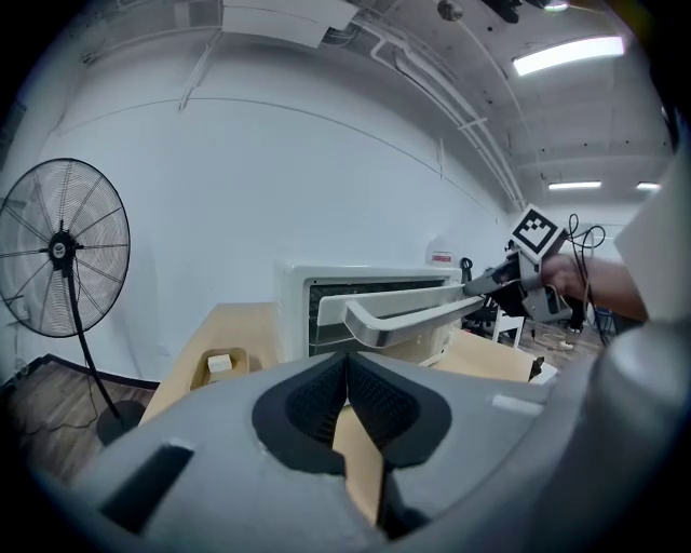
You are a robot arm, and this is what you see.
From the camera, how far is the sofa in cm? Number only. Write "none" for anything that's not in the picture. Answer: none
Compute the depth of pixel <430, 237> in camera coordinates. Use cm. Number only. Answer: 165.9
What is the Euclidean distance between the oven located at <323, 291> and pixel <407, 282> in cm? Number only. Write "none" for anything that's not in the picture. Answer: 16.0
